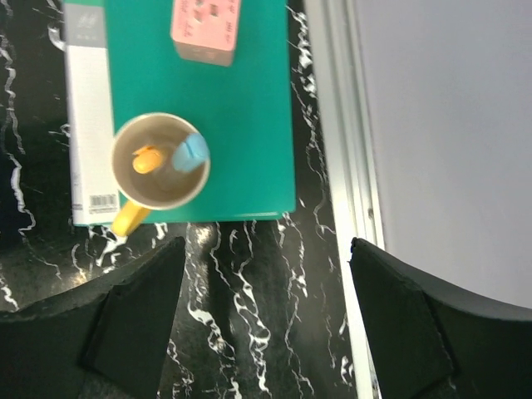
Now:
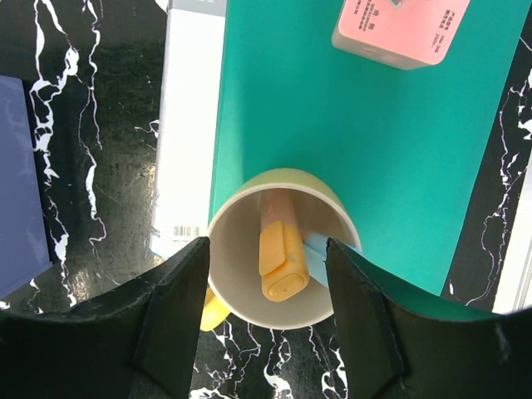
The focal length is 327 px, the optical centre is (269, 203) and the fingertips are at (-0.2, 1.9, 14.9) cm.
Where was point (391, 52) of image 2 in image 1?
[206, 47]
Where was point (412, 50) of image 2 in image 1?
[215, 44]
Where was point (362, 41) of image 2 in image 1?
[188, 43]
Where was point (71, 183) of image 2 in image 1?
out of view
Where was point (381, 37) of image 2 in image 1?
[198, 39]
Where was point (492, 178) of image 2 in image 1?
[300, 122]
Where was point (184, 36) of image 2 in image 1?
[79, 63]
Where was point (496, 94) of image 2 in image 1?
[285, 72]
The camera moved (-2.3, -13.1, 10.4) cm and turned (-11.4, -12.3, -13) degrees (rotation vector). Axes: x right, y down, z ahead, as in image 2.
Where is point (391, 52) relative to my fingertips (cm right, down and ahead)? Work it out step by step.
Same point in image 1: (206, 47)
Lens distortion: small
With the camera's turn undone = (206, 47) rotated by (11.4, 12.3, 13) degrees = (322, -44)
Parallax in y = -44 − 52 = -96 px
Pixels from centre = -44 − 203 = -247 px
Depth = (focal length × move down − pixels from centre × move ahead) ÷ parallax = (327 × (-13.1) − (-247) × 10.4) ÷ (-96) = (-4283.7 − (-2568.8)) ÷ (-96) = -1714.9 ÷ (-96) = 17.9 cm
Right of the camera ≈ 6.8 cm
Down from the camera ≈ -8.3 cm
Offset = (right, down, depth) − fingertips = (6.8, -8.3, 17.9) − (-0.2, 1.9, 14.9) = (7.0, -10.2, 3.0) cm
Between the fingers? no
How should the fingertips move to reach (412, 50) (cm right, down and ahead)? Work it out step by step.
Same point in image 1: (215, 44)
Lens distortion: small
With the camera's turn undone = (215, 44) rotated by (11.4, 12.3, 13) degrees = (333, -47)
Parallax in y = -47 − 50 = -97 px
Pixels from centre = -47 − 203 = -250 px
Depth = (focal length × move down − pixels from centre × move ahead) ÷ parallax = (327 × (-13.1) − (-250) × 10.4) ÷ (-97) = (-4283.7 − (-2600)) ÷ (-97) = -1683.7 ÷ (-97) = 17.4 cm
Right of the camera ≈ 7.7 cm
Down from the camera ≈ -8.2 cm
Offset = (right, down, depth) − fingertips = (7.7, -8.2, 17.4) − (-0.2, 1.9, 14.9) = (7.9, -10.1, 2.5) cm
Between the fingers? no
